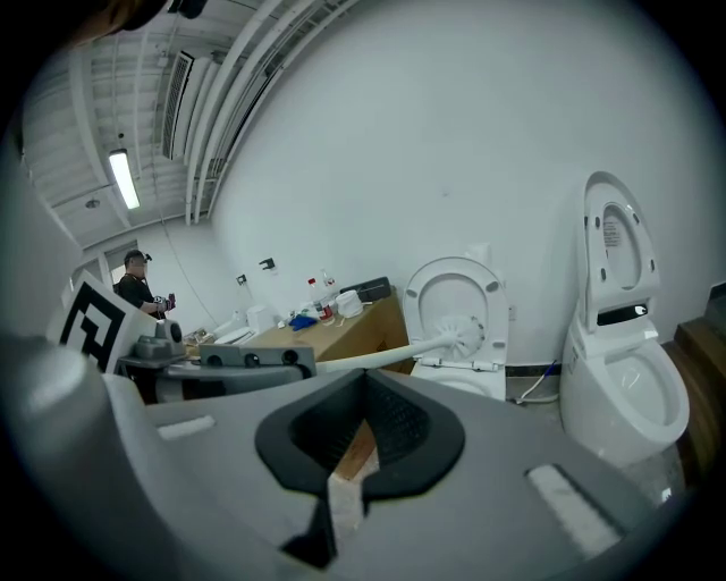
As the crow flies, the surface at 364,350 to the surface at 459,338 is 0.537 meters.
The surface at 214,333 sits 2.267 meters from the camera.
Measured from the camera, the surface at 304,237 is 1.237 meters away.
